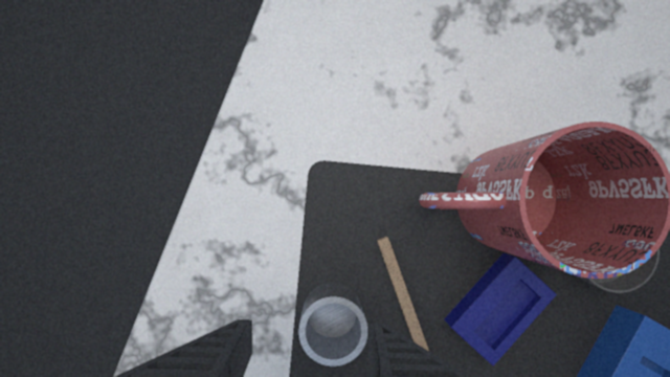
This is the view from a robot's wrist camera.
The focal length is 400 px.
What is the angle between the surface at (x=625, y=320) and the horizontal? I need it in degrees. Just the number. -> 90
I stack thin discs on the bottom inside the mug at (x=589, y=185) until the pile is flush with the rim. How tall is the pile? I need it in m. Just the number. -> 0.107
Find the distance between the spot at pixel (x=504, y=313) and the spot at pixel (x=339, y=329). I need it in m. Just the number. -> 0.130
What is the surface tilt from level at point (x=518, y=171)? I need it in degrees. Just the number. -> 90
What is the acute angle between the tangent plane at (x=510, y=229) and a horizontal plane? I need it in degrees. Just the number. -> 89
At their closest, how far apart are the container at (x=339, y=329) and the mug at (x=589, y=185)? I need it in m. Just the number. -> 0.082
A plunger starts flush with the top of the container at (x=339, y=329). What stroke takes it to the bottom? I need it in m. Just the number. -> 0.044
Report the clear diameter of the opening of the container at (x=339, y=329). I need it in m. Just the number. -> 0.039
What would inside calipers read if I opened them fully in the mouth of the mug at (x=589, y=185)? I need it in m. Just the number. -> 0.080
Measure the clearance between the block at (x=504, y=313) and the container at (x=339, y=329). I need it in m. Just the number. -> 0.067
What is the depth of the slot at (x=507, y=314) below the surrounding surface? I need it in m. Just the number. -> 0.008
